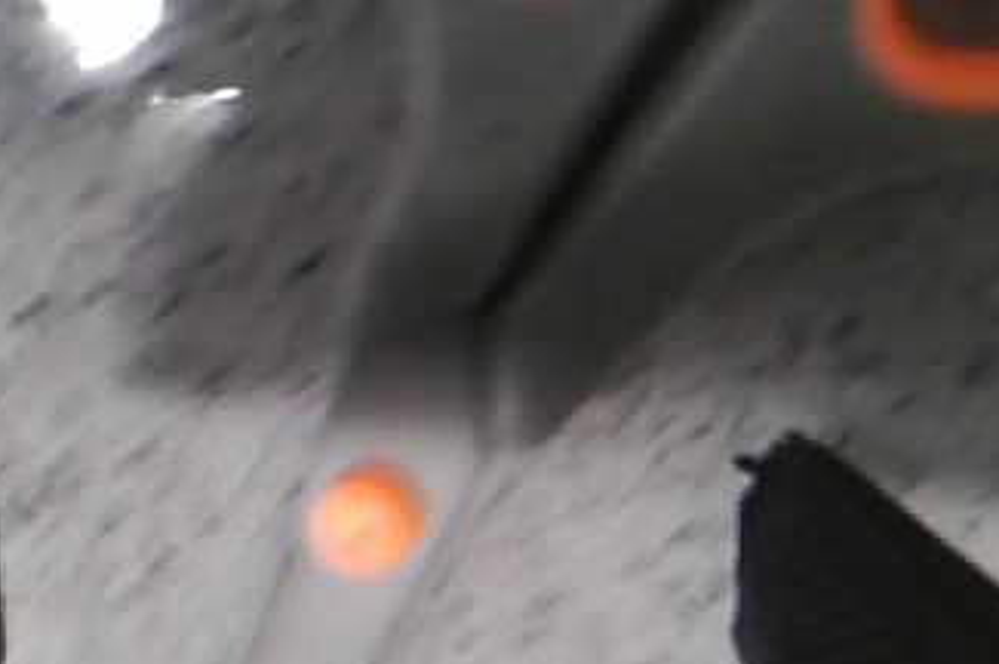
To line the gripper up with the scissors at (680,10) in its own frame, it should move 2.4 cm to the right and 3.9 cm up.
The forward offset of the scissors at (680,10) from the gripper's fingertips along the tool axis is 2.3 cm.
